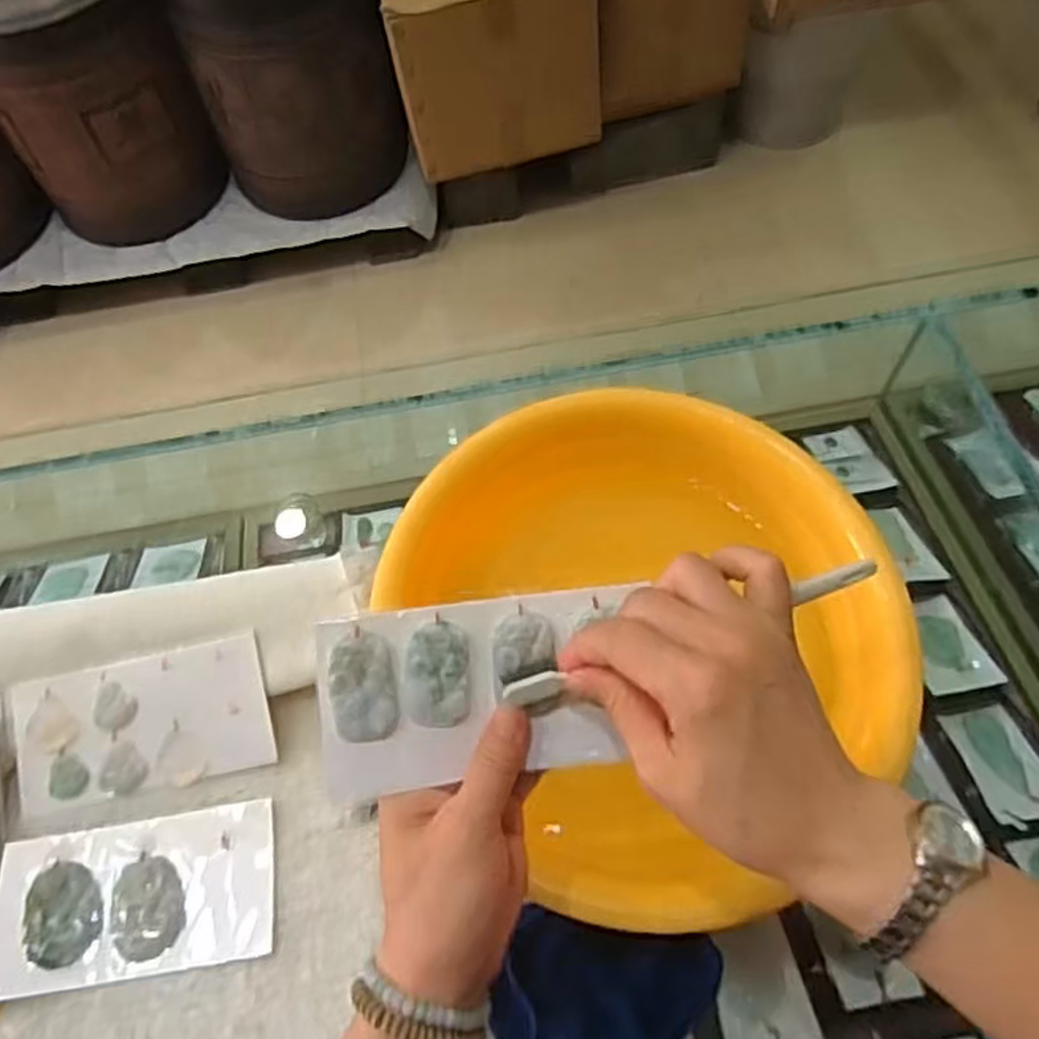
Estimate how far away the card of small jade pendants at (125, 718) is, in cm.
51.3
